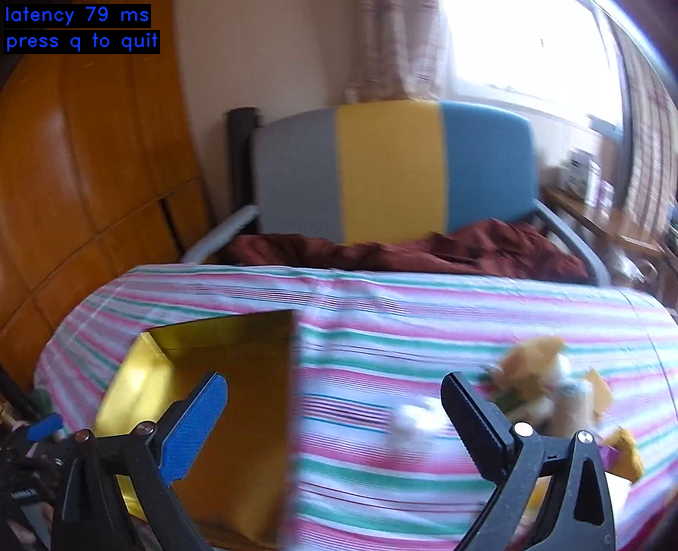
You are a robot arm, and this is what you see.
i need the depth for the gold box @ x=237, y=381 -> 0.312 meters
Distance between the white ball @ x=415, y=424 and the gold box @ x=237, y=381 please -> 0.226 meters
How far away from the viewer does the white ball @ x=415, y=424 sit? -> 0.210 meters
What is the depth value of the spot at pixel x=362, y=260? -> 0.487 meters
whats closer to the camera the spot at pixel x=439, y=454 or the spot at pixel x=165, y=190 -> the spot at pixel x=439, y=454
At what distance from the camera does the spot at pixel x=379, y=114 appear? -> 0.760 meters
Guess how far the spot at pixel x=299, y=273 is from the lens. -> 0.499 meters
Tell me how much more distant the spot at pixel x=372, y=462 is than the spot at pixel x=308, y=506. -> 0.032 meters
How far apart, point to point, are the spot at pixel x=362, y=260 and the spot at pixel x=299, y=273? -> 0.123 meters
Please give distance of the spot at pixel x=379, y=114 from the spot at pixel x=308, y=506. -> 1.040 meters
